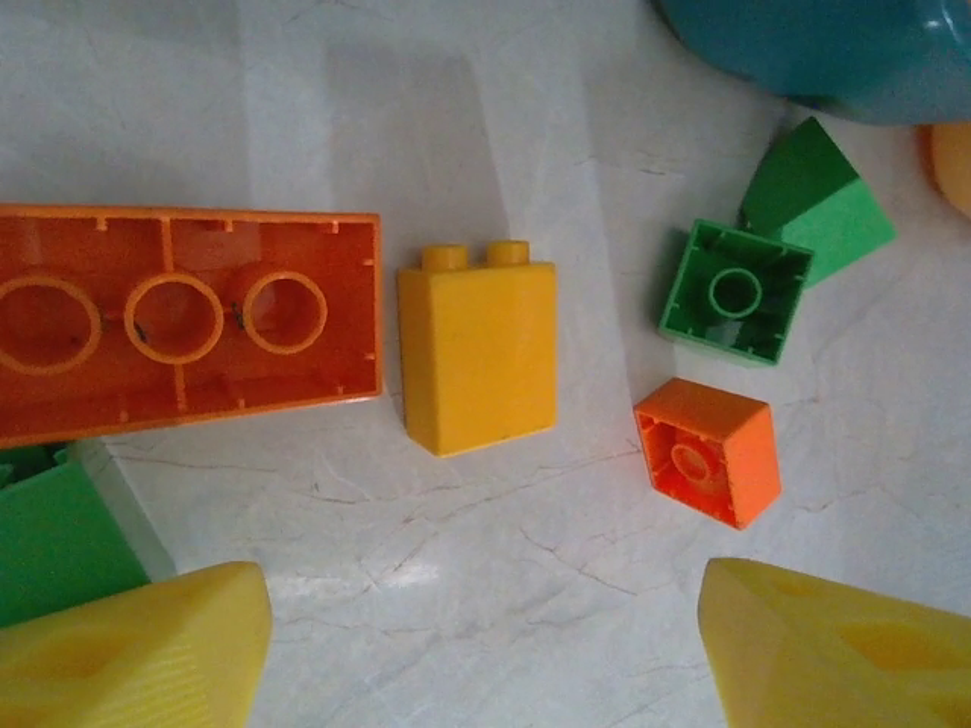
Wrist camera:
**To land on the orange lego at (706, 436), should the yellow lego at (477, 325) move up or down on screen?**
down

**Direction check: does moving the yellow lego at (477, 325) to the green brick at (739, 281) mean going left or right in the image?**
right

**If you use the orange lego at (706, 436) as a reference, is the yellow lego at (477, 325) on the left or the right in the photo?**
left

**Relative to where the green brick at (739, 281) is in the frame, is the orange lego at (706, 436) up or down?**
down

